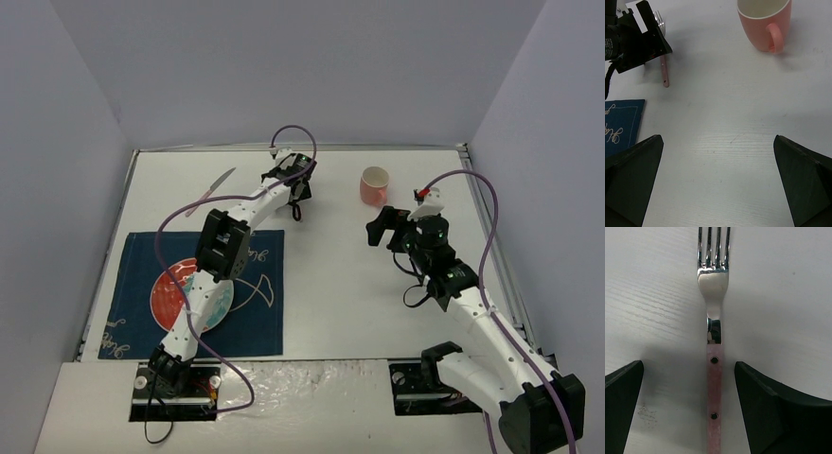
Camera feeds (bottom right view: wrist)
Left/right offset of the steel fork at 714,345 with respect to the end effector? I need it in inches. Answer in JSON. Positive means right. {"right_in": 0.8}
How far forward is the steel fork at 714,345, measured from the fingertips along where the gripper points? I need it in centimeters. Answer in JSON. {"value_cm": 0.8}
